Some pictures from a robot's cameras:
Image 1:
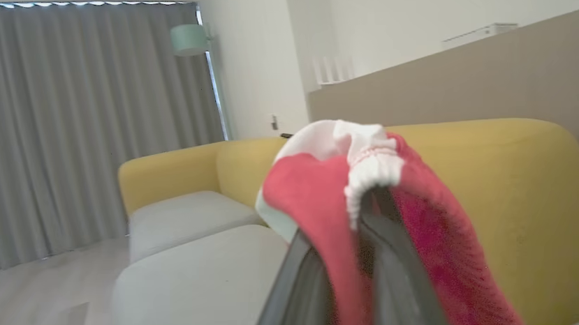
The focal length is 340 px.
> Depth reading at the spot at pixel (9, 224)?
around 3.02 m
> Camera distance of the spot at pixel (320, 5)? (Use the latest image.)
around 1.85 m
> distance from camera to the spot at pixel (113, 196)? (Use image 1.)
around 3.31 m
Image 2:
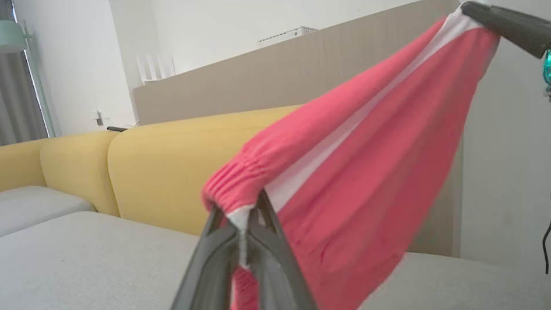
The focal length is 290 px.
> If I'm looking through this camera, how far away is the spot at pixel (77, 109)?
around 2.09 m
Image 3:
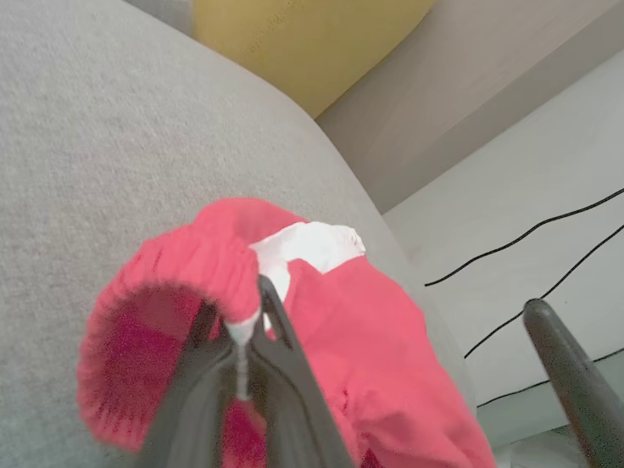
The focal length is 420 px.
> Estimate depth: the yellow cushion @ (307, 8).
around 0.67 m
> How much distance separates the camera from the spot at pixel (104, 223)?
around 0.17 m
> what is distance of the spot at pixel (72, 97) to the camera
around 0.21 m
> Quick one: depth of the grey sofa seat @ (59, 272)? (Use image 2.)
around 0.64 m
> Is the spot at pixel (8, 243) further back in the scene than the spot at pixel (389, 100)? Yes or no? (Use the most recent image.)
no
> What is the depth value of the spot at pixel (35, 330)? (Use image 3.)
around 0.12 m
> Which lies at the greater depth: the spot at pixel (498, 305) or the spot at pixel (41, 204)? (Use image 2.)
the spot at pixel (41, 204)
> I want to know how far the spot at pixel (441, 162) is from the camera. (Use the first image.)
around 0.69 m
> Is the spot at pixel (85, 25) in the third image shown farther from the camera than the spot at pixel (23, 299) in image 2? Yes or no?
no
